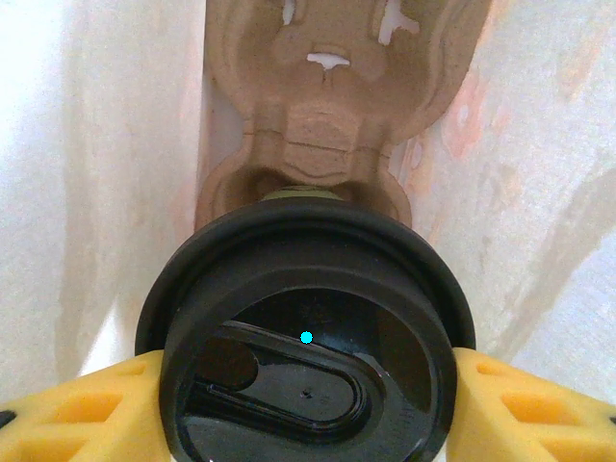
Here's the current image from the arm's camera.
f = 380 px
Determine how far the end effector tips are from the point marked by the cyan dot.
0.7 inches
